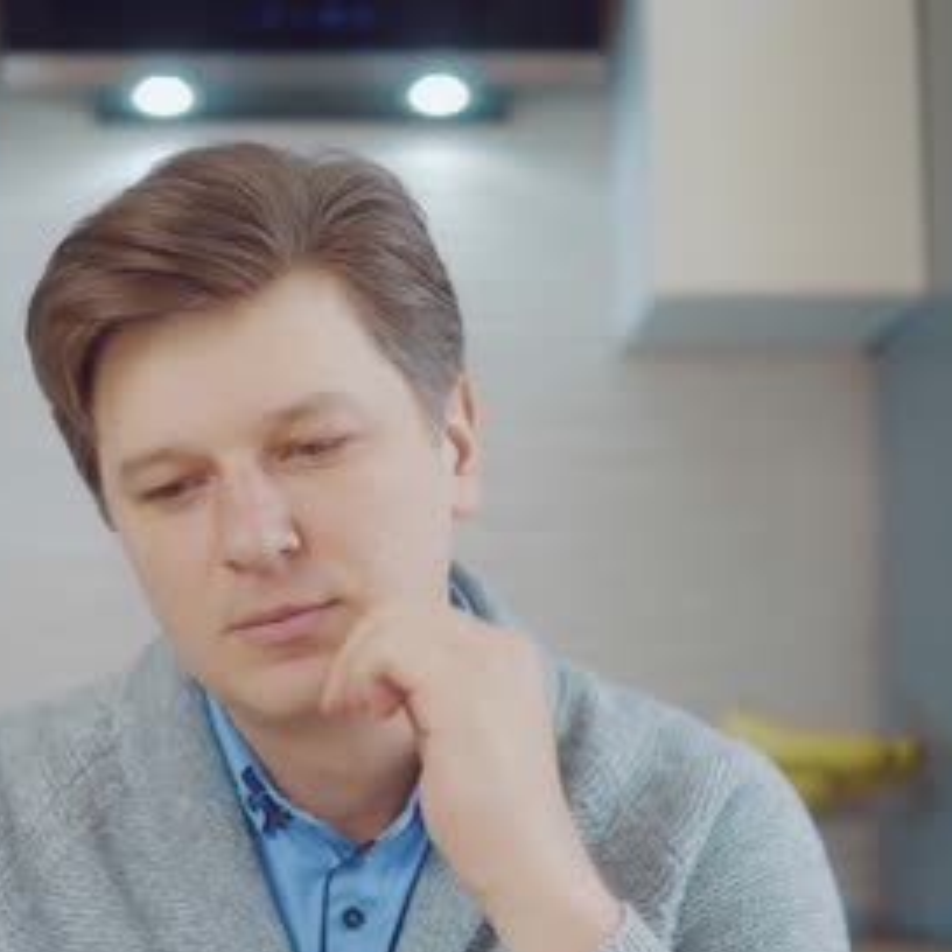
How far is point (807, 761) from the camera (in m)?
2.174
